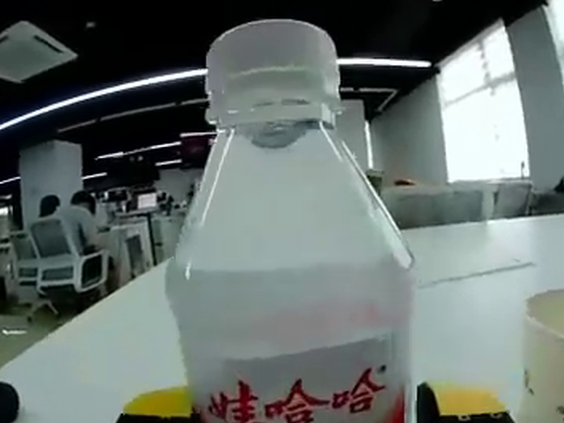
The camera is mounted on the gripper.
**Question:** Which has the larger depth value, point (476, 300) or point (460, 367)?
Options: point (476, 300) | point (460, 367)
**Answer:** point (476, 300)

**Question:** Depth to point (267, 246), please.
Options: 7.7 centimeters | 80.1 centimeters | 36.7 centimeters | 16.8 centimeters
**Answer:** 7.7 centimeters

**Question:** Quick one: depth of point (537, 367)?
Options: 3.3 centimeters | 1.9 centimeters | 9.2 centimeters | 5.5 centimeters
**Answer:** 9.2 centimeters

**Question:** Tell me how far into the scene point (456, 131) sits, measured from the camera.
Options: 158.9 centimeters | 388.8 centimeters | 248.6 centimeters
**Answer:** 388.8 centimeters

